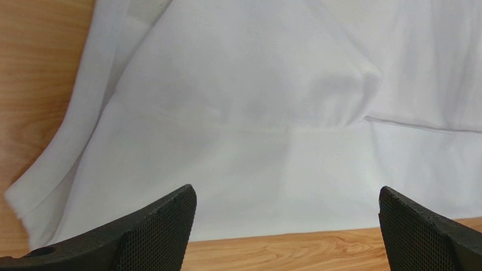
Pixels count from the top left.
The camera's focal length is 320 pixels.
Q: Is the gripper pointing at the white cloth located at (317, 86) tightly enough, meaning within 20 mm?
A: No
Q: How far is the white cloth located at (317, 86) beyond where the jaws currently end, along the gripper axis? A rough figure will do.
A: 5 in
